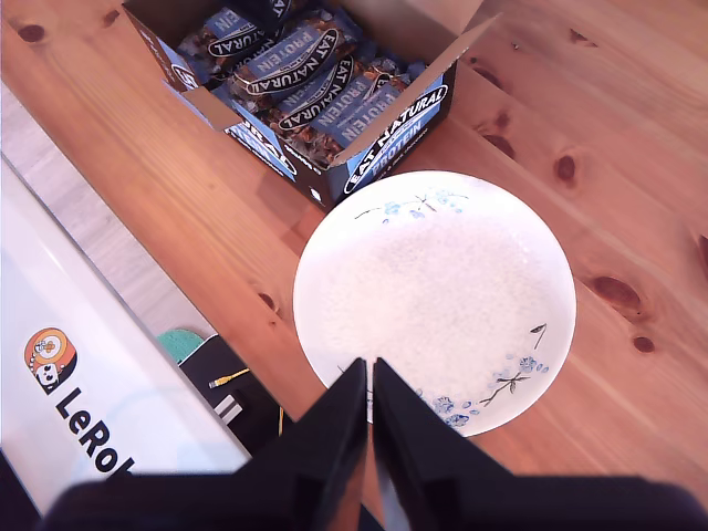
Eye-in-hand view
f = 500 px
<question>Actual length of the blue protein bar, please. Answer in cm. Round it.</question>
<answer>12cm</answer>
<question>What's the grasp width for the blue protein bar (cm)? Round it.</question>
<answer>4cm</answer>
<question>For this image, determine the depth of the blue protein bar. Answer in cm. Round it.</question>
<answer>44cm</answer>
